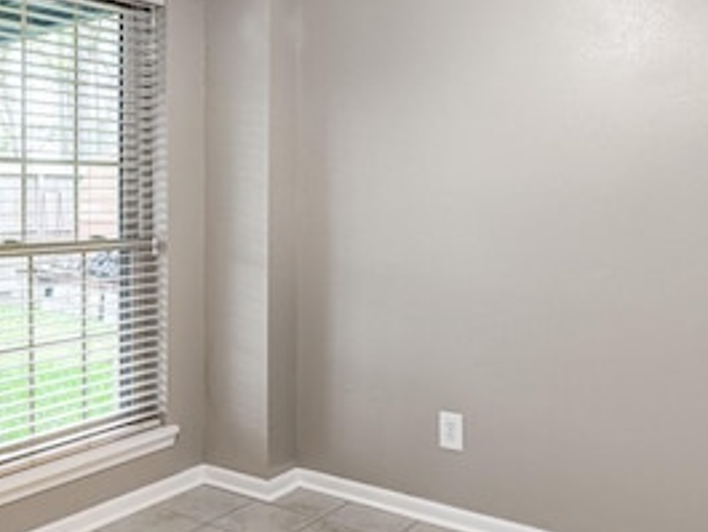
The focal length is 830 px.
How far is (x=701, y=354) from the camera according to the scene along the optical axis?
270 cm

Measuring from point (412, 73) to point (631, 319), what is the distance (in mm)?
1137

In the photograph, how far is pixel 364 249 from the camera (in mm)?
3283

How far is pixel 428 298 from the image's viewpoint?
316 cm

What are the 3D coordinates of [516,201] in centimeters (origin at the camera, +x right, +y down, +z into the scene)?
(54, -23, 295)

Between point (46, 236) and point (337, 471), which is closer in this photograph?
point (46, 236)

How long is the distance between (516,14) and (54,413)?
6.94 feet

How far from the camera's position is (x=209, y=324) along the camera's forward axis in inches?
136

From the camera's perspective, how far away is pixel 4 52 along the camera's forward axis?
8.35 ft

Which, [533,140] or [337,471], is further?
[337,471]

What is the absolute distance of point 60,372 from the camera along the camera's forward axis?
2.85 meters

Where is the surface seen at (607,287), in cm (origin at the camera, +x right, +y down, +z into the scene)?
(80, 6, 282)

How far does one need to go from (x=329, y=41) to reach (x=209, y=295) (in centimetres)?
116

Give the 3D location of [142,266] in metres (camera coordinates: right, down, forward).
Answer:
(-0.84, 0.00, 3.19)

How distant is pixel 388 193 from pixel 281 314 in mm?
663

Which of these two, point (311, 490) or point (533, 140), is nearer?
point (533, 140)

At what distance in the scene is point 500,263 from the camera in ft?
9.84

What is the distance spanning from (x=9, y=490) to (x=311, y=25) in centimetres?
207

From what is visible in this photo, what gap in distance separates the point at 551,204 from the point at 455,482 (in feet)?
3.51

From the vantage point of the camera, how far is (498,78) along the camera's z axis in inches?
116

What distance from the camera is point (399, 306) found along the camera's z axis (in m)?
3.22
